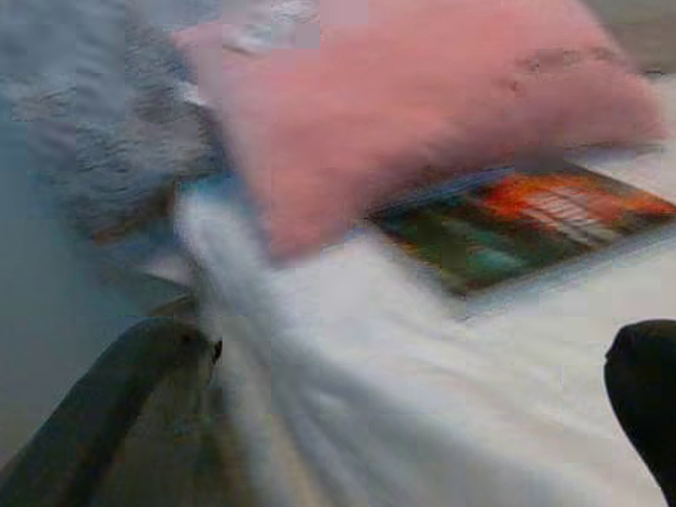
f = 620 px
Query: In the actual world, the surface at [349, 363] is how far from the surface at [346, 347]? Answer in cm.
Result: Approximately 1.7 cm.
Query: Relative to the camera, is the surface at [31, 49] nearer than the surface at [478, 481]? (Y/N)
Result: N
Query: Kindly provide the distance between the surface at [363, 489] and the surface at [466, 471]. Answer in cm.
Result: roughly 7.7 cm
